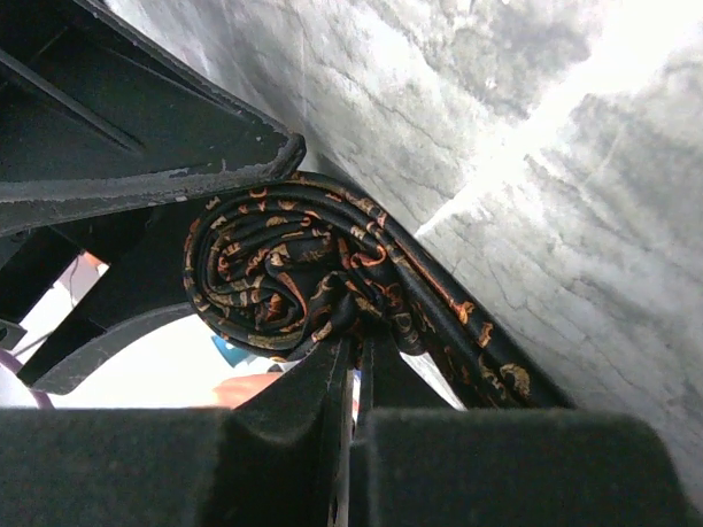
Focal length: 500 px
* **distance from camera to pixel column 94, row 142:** 0.122 m
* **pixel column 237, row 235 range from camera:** 0.134 m
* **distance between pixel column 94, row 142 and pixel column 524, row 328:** 0.106 m
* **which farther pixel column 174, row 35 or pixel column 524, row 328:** pixel column 174, row 35
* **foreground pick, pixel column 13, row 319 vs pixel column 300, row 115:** pixel column 300, row 115
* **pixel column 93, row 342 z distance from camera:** 0.189 m
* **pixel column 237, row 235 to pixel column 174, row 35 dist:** 0.133 m
